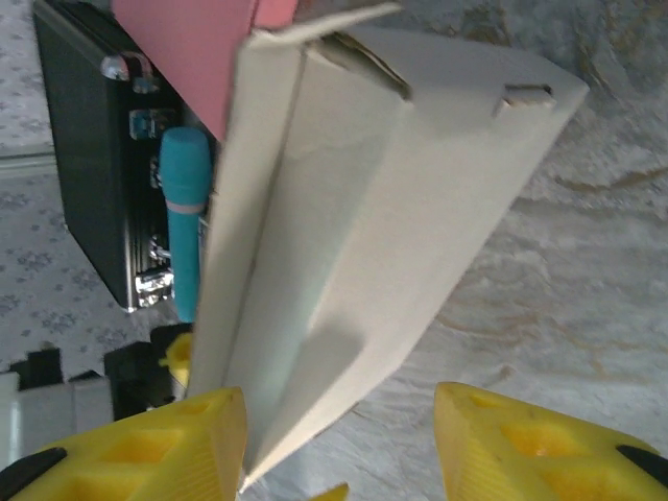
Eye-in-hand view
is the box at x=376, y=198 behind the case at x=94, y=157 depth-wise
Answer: Nope
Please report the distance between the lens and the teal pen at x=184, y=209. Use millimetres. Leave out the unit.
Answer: 374
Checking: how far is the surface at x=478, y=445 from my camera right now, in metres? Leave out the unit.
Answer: 0.066
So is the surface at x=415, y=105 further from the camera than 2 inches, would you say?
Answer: Yep
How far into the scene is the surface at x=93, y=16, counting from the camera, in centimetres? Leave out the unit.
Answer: 39.6
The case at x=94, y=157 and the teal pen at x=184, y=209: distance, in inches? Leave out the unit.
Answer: 4.8
